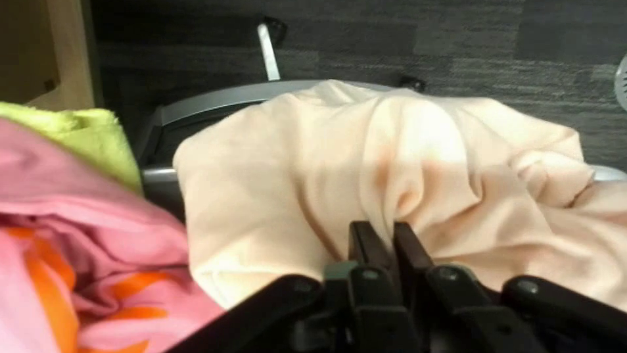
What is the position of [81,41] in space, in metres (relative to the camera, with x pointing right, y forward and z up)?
(-0.270, 0.553, 0.157)

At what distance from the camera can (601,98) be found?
53.78 inches

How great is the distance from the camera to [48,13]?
1.753ft

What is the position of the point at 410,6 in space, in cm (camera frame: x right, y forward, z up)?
(24.5, 124.9, 43.2)

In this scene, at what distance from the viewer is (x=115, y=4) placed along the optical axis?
1.218m

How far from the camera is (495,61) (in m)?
1.314

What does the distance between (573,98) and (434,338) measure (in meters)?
1.439

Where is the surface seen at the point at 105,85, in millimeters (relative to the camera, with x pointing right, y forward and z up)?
(-566, 1296, 247)

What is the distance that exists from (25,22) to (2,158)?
14.51 inches

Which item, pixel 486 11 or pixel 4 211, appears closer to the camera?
pixel 4 211

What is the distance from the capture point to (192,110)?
0.796 m

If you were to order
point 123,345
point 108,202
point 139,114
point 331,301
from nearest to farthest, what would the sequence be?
point 331,301 → point 108,202 → point 123,345 → point 139,114

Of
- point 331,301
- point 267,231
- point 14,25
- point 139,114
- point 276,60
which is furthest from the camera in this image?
point 139,114

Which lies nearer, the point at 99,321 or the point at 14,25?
the point at 99,321

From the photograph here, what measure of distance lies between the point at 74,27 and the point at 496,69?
109.5 cm

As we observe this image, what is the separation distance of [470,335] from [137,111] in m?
1.351

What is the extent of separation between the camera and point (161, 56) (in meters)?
1.272

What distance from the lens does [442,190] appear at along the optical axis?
172 millimetres

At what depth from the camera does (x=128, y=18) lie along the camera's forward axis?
1231 mm

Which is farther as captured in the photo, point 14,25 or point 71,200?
point 14,25

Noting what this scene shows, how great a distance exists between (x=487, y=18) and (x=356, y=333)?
52.29 inches

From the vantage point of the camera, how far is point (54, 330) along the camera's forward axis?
0.642 ft

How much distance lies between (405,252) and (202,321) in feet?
0.382
